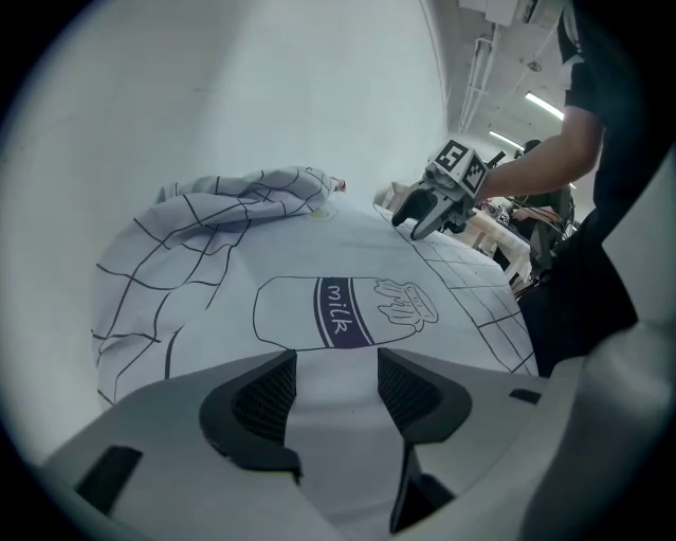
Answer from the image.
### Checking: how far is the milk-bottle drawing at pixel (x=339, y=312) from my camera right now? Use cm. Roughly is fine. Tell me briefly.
15 cm or so.

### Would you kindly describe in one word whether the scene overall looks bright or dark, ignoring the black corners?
Bright

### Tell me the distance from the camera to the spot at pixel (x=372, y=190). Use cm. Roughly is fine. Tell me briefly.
92 cm.

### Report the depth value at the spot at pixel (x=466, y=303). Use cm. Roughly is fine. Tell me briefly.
Roughly 19 cm from the viewpoint.

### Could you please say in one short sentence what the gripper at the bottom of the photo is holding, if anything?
The gripper is not holding anything; its jaws are open and empty.

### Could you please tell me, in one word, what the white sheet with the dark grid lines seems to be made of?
Fabric

